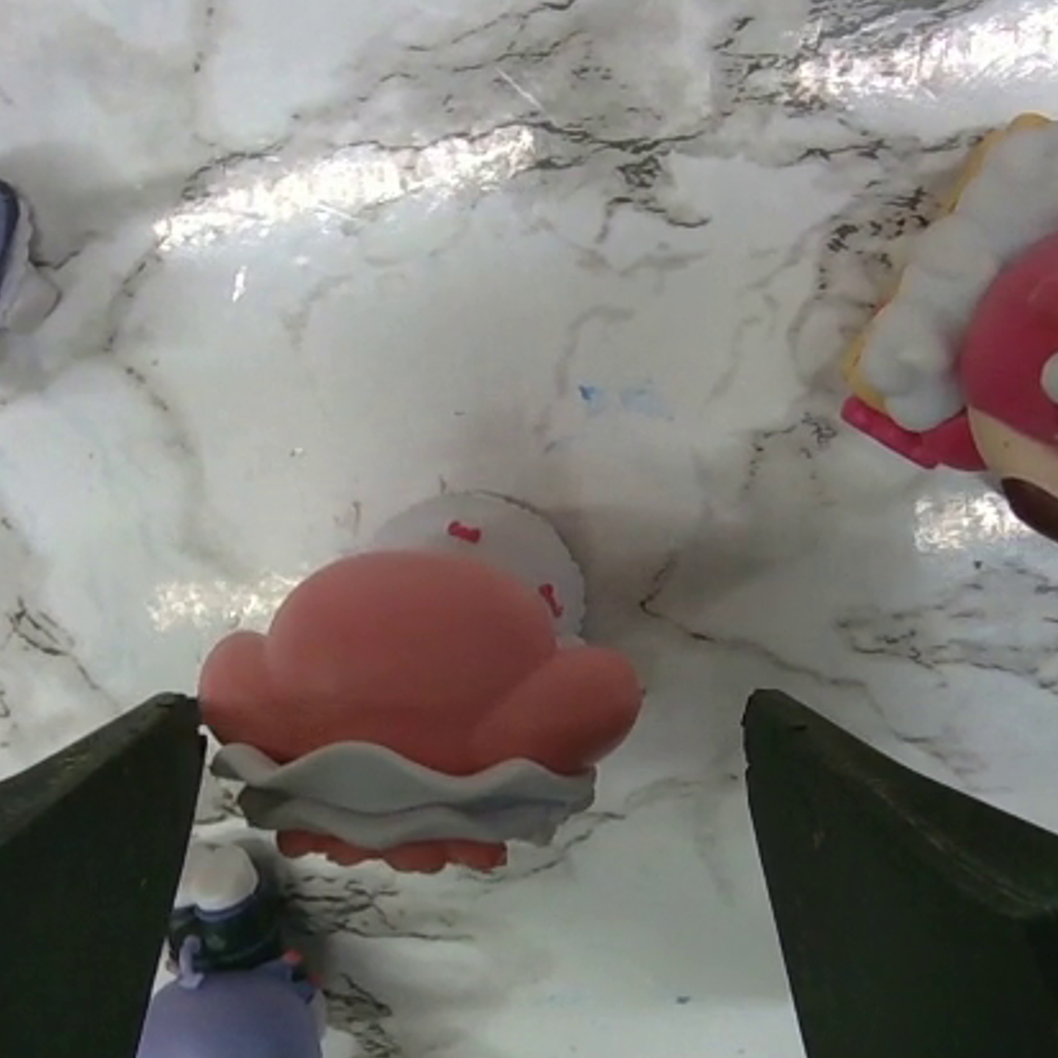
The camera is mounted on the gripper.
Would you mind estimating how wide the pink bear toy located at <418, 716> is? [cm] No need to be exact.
I'd put it at 4 cm.
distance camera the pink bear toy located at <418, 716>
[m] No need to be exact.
0.12 m.
